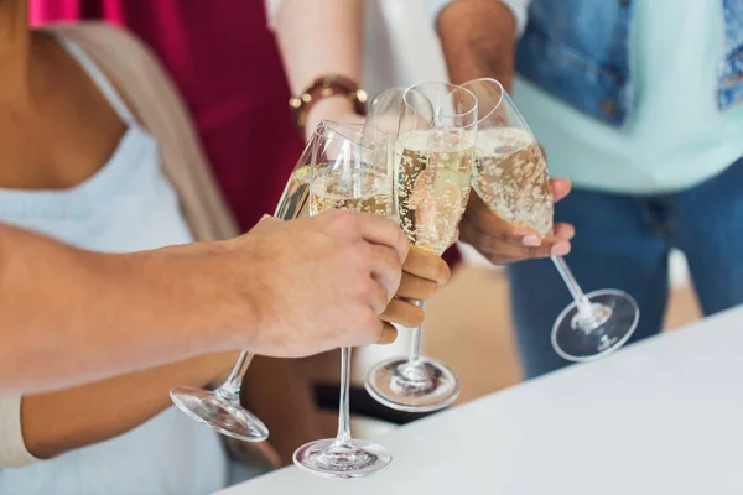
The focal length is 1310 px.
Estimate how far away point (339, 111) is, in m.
1.034
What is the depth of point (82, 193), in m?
1.069
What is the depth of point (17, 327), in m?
0.658
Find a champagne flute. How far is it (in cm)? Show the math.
Location: (368, 193)
Opposite edges: (341, 475), (353, 126)
Size in pixels = √((353 − 341)² + (475 − 126)²) = 349 px
Real size ≈ 22.0 cm
Distance from the camera = focal length × real size ÷ size in pixels = 1310 × 22.0 ÷ 349 = 82.6 cm
